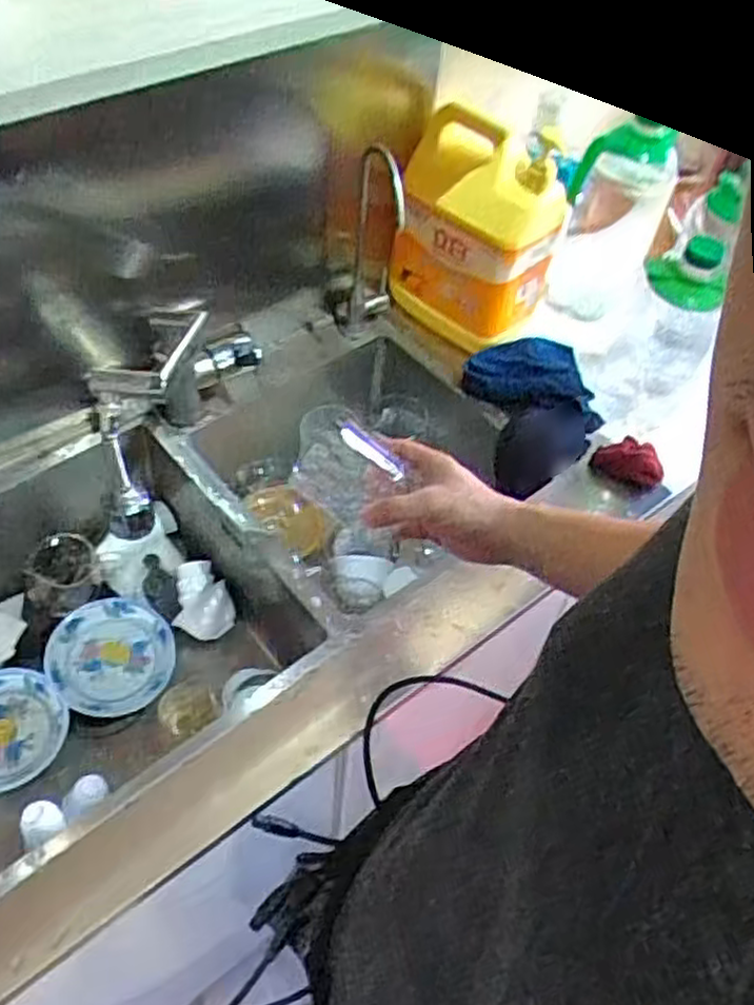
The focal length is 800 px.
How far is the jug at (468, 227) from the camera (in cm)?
103.1
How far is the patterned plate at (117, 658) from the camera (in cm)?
96.2
